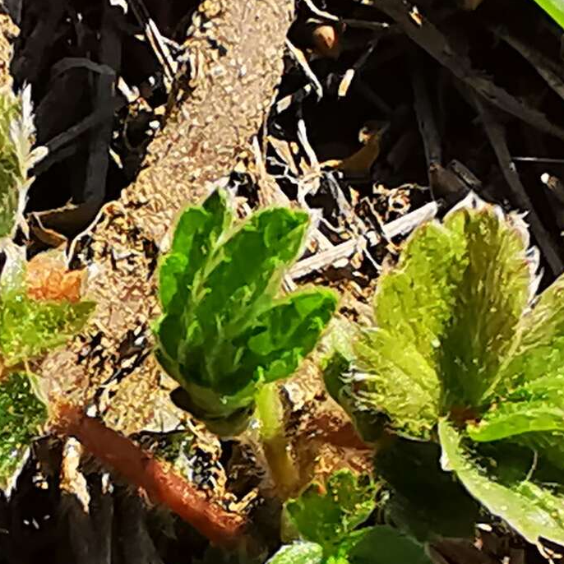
physical length of the reddish plant stem @ (151, 477) - 13 mm
the reddish plant stem @ (151, 477) width, estimated - 2 mm
the green seedling plant @ (217, 332) distance to camera - 115 mm
